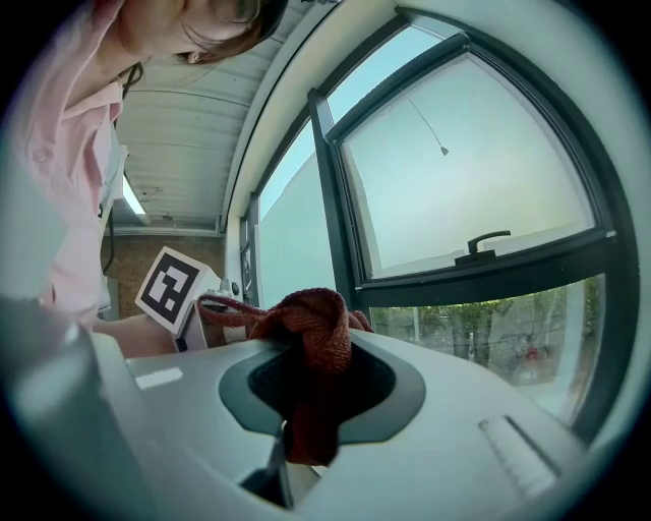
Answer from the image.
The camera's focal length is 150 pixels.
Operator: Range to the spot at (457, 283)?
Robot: It's roughly 34.2 cm from the lens.
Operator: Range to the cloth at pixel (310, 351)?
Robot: It's roughly 7.8 cm from the lens.
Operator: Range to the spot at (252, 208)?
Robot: It's roughly 200.3 cm from the lens.
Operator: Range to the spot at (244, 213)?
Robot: It's roughly 251.8 cm from the lens.
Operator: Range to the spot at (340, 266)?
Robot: It's roughly 63.0 cm from the lens.
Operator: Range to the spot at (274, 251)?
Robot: It's roughly 147.7 cm from the lens.
